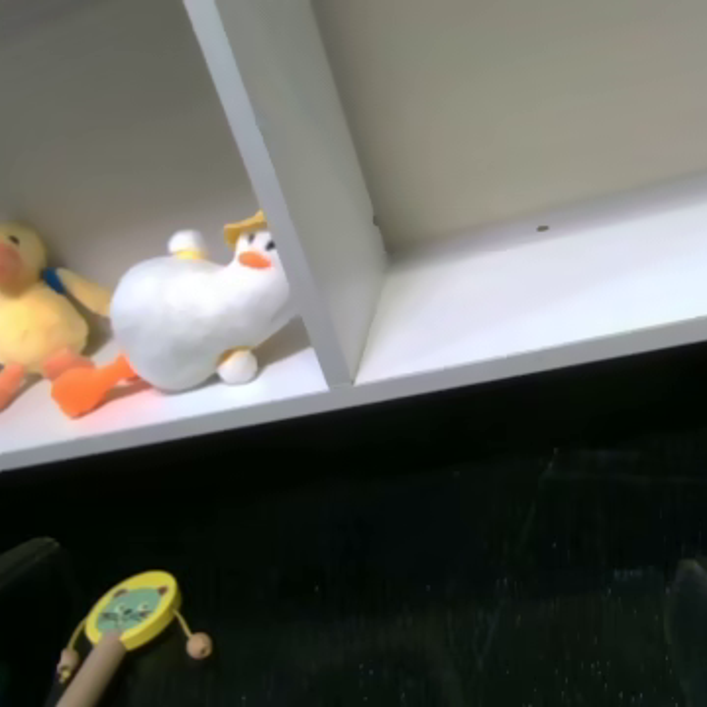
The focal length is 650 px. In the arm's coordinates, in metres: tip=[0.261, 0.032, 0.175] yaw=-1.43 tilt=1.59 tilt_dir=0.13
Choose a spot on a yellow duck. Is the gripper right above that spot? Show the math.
Yellow duck: at (12, 313)
Going straight down, the gripper lands: below the picture
Error right in the picture ≈ -0.277 m
Error up in the picture ≈ 0.330 m
Picture right, in the arm's axes = (cos(yaw), sin(yaw)) = (cos(-1.43), sin(-1.43)) = (0.140, -0.990)
Picture up, in the arm's axes = (-sin(yaw), cos(yaw)) = (0.990, 0.140)
Move = error right × picture right + error up × picture up = -0.277 × (0.140, -0.990) + 0.330 × (0.990, 0.140) = (0.288, 0.320) m
Goal = tip + move = (0.261, 0.032) + (0.288, 0.320) = (0.549, 0.352) m
Length of the move = √(0.288² + 0.320²) = 0.431 m
Lined up (within 0.02 m)? 0.431 ≥ 0.02, so no
